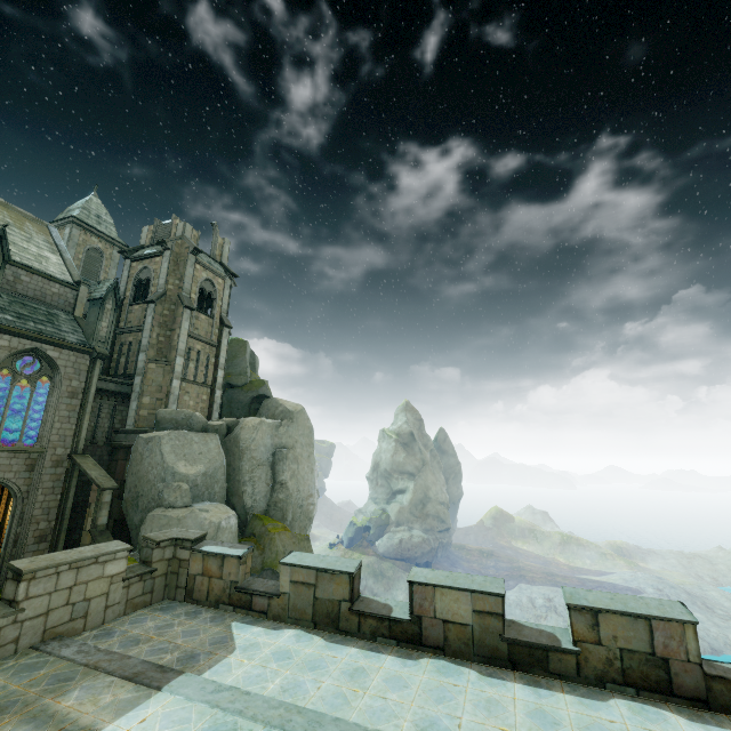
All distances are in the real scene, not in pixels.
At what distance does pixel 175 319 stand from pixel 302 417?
1234 centimetres

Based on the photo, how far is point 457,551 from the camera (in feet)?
224

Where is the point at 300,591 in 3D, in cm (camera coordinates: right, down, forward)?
(-180, 630, 1021)

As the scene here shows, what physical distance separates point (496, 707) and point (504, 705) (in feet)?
0.63

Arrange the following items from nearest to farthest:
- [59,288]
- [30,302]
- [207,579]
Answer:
[207,579], [30,302], [59,288]

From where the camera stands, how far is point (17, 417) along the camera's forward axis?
23953mm

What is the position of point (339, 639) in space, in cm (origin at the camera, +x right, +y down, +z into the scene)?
(-66, 699, 934)

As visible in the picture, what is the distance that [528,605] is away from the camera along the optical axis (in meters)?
51.4

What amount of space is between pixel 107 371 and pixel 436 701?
28.9m

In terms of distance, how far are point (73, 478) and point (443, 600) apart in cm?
2223

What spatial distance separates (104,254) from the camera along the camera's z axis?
123ft

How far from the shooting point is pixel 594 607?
7.85 metres

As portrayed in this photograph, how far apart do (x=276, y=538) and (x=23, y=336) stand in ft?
59.2

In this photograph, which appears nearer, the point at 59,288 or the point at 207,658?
the point at 207,658

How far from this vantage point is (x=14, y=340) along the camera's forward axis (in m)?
19.3

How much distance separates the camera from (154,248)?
1134 inches

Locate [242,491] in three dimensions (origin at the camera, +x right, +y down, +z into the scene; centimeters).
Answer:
(-829, 852, 2469)

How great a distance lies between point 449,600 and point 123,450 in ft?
75.3

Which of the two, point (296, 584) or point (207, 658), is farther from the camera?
point (296, 584)

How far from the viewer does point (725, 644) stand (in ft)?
143

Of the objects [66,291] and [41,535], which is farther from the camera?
[66,291]

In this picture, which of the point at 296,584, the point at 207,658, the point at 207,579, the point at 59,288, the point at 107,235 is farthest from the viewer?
the point at 107,235

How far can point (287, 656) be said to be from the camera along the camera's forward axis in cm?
848
